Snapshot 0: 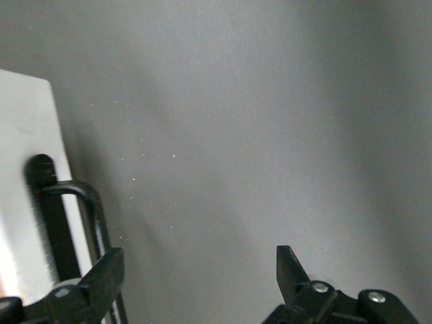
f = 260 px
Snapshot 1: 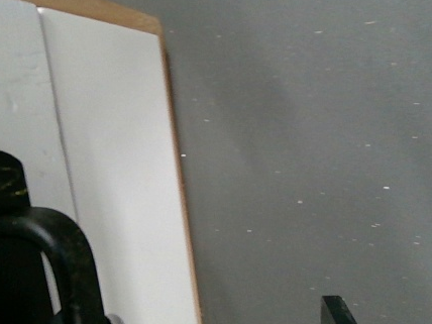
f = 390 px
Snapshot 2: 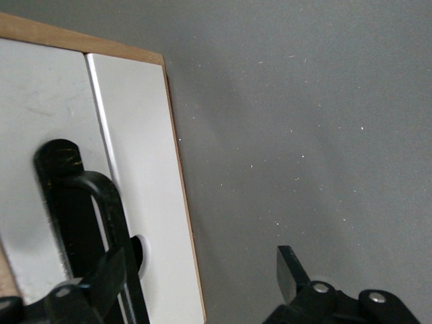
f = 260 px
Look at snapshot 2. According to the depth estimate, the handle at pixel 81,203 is 16.5cm from the camera.
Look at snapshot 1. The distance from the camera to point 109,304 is 18.9cm.
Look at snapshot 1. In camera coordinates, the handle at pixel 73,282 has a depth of 12.8cm.
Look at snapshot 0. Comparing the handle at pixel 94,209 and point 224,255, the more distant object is point 224,255.
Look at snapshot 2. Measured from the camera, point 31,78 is 14.1cm away.
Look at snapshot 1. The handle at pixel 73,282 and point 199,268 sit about 18.0cm from each other.
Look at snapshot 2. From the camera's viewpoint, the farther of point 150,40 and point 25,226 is point 150,40.
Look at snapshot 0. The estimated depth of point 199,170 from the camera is 34.1cm.
